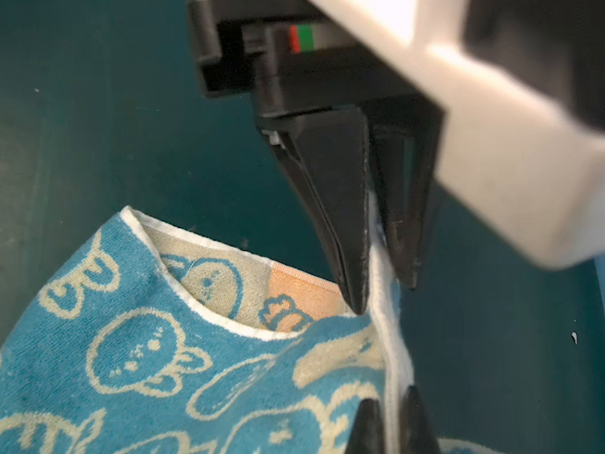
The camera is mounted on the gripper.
Could you check which is nearer to the camera, pixel (103, 4) or pixel (63, 410)?
a: pixel (63, 410)
b: pixel (103, 4)
Answer: a: pixel (63, 410)
Who's closer to the camera, pixel (346, 136) or pixel (557, 399)?
a: pixel (346, 136)
b: pixel (557, 399)
Answer: a: pixel (346, 136)
How much distance separates the camera from pixel (342, 233)?
a: 4.7 inches
b: 10.2 inches
c: 2.2 inches
Answer: a: 4.7 inches
